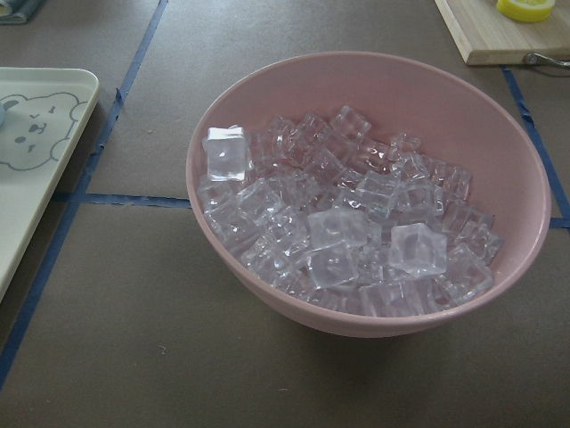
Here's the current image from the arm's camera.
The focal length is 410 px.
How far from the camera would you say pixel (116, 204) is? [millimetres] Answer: About 336 mm
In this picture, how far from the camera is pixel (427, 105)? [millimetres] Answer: About 300 mm
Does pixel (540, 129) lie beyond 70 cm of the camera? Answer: No
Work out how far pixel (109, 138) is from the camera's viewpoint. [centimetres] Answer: About 38.1 cm
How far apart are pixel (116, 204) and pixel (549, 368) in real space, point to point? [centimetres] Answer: About 33.2 cm
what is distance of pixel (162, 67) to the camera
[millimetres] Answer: About 444 mm
